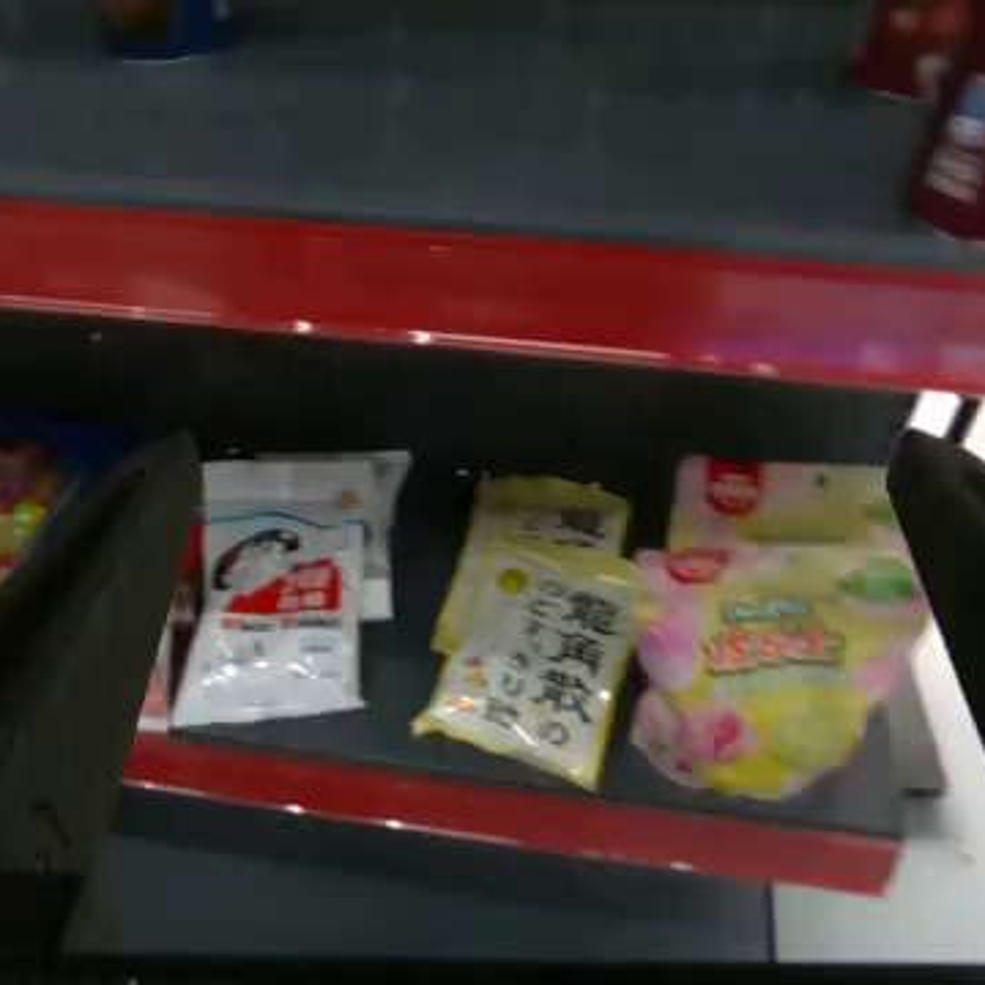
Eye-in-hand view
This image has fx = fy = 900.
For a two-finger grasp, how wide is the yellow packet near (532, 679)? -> 12.3 cm.
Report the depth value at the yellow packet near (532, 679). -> 64.9 cm.
